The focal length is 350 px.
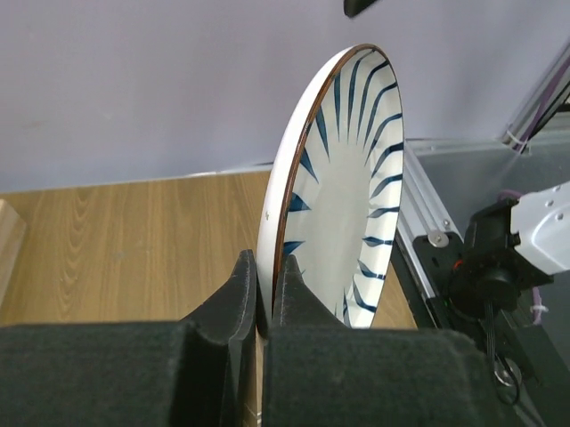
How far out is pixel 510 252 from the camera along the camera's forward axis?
31.8 centimetres

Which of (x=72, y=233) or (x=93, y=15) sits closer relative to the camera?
(x=93, y=15)

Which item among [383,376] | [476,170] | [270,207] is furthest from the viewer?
[476,170]

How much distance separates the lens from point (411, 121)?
0.600 meters

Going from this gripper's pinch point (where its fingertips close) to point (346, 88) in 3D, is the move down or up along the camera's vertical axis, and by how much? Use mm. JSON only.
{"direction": "up", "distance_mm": 85}

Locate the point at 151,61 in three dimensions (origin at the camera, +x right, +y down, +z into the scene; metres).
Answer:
(-0.172, -0.198, 0.438)

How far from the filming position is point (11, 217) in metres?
0.429

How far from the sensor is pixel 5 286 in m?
0.406

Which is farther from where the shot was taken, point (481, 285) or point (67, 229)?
point (67, 229)

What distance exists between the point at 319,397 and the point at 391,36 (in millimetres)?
533

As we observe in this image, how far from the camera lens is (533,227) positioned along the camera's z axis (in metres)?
0.305

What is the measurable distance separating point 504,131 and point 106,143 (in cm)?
68.2

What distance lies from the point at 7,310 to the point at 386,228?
423 mm

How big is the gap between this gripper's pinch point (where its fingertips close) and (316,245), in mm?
41

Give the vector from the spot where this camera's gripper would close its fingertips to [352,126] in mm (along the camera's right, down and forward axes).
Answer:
(43, -71, 49)

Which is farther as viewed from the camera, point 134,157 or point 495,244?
point 134,157

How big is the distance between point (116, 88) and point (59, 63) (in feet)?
0.215

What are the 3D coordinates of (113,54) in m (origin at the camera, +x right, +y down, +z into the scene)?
(-0.212, -0.199, 0.421)

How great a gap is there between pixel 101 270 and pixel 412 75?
0.517 metres

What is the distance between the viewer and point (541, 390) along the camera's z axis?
38.6cm

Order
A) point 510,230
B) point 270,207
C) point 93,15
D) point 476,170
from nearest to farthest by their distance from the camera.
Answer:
point 270,207 → point 510,230 → point 93,15 → point 476,170

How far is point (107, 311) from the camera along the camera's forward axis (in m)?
0.400

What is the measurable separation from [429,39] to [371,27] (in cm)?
9.2

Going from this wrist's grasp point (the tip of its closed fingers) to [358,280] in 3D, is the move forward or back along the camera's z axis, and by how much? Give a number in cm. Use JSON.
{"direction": "forward", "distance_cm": 9.4}

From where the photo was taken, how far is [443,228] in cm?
51.1

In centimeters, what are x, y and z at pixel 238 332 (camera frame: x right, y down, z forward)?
(-1.0, 2.3, 7.1)

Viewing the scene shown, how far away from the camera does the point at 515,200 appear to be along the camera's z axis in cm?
34.6
